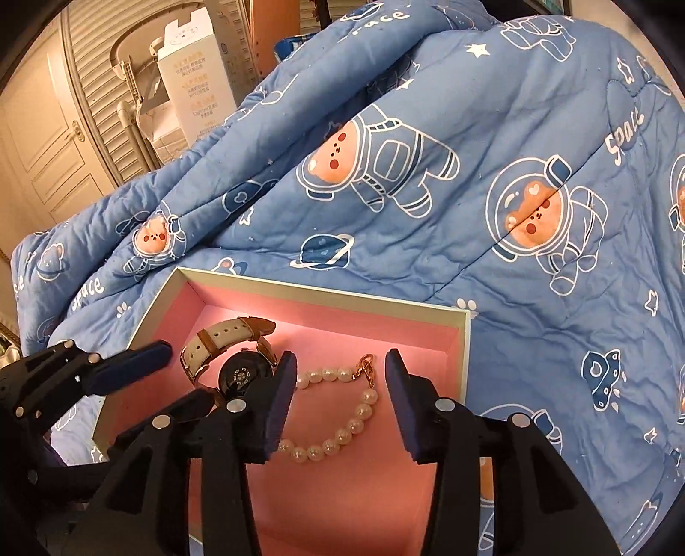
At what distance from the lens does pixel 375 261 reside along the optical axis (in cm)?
19.9

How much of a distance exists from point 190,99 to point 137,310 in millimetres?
370

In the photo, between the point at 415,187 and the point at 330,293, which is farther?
the point at 415,187

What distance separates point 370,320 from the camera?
0.147 metres

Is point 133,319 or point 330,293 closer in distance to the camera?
point 330,293

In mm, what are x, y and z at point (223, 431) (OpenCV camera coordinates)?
(-34, 41, 62)

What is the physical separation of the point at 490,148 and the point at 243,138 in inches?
7.20

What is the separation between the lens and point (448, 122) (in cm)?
12.2

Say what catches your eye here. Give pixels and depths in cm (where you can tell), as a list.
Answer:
- wristwatch (243,372): 15.4 cm
- blue space-bear quilt (471,171): 13.9 cm
- white carton (197,73)
- pearl bracelet (343,424)
- pink-lined box (324,294): 13.9 cm

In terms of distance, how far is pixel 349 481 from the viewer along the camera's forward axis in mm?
116

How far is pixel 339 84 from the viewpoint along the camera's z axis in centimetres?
16.3

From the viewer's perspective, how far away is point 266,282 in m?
0.146

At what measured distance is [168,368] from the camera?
164 mm

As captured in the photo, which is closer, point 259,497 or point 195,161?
point 259,497

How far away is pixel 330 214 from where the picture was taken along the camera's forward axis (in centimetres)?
19.1

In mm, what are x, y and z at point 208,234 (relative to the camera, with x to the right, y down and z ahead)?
(-131, -53, 230)

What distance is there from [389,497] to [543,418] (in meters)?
0.107

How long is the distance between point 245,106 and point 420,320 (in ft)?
1.009
